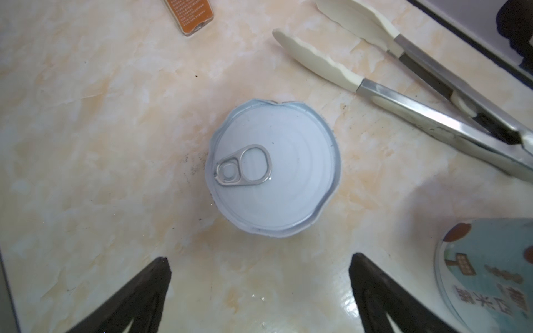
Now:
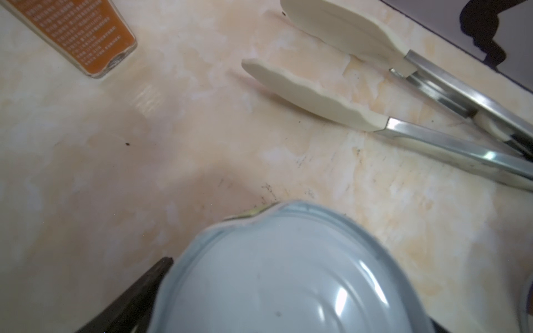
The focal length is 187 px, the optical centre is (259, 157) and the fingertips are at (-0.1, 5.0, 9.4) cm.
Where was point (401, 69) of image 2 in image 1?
[395, 51]
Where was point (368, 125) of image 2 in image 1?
[348, 83]
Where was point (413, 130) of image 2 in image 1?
[383, 91]
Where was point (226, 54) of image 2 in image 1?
[268, 29]
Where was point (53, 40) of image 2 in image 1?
[172, 8]
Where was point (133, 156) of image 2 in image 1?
[198, 83]
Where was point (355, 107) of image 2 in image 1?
[337, 66]
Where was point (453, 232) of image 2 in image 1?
[403, 175]
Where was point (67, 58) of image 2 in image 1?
[174, 21]
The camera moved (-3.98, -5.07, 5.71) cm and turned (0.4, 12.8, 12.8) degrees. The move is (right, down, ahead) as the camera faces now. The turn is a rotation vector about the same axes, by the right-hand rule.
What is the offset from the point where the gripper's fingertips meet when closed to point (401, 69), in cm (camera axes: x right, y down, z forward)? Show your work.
In image 1: (395, 51)
Lens distortion: small
Corrected for the turn = (395, 51) rotated by (-0.4, -12.8, -12.8) degrees = (317, 44)
Shift in x = 317 - 401 = -84 px
Pixels from centre = 317 - 259 = 58 px
Depth = (focal length * move right - pixels from centre * move ahead) / shift = (187 * (-3.98) - 58 * 5.71) / (-84) = (-744.26 - 331.18) / (-84) = -1075.44 / (-84) = 12.8 cm
Right of the camera ≈ 9.8 cm
Down from the camera ≈ -5.7 cm
From the fingertips = (right, down, depth) - fingertips = (9.8, -5.7, 12.8) - (-0.1, 5.0, 9.4) = (9.9, -10.7, 3.4) cm
Would the fingertips close on that exact spot? no
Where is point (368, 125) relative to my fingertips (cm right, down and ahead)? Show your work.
In image 1: (348, 83)
Lens distortion: small
Corrected for the turn = (348, 83) rotated by (-0.4, -12.8, -12.8) degrees = (284, 77)
Shift in x = 284 - 368 = -84 px
Pixels from centre = 284 - 259 = 25 px
Depth = (focal length * move right - pixels from centre * move ahead) / shift = (187 * (-3.98) - 25 * 5.71) / (-84) = (-744.26 - 142.75) / (-84) = -887.01 / (-84) = 10.6 cm
Right of the camera = (x - centre x) * depth / focal length = (368 - 259) * 10.6 / 187 = 6.2 cm
Down from the camera = (y - centre y) * depth / focal length = (125 - 157) * 10.6 / 187 = -1.8 cm
From the fingertips = (right, down, depth) - fingertips = (6.2, -1.8, 10.6) - (-0.1, 5.0, 9.4) = (6.3, -6.8, 1.2) cm
Would the fingertips close on that exact spot? no
